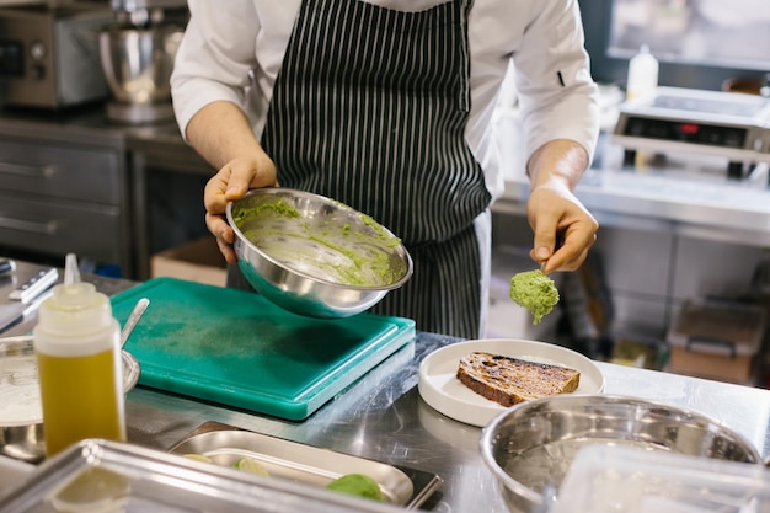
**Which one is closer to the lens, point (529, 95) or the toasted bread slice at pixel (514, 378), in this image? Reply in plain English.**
The toasted bread slice at pixel (514, 378) is nearer the lens.

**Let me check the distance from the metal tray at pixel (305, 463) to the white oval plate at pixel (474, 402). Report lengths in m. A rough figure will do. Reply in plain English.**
Roughly 0.2 meters in a straight line.

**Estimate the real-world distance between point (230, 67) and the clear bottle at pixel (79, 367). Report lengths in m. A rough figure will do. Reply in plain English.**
~0.8 meters

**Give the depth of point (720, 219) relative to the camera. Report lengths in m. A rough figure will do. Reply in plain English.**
It's roughly 2.7 meters from the lens.

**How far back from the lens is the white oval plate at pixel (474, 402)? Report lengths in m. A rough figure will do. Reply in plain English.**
Somewhere near 1.8 meters.

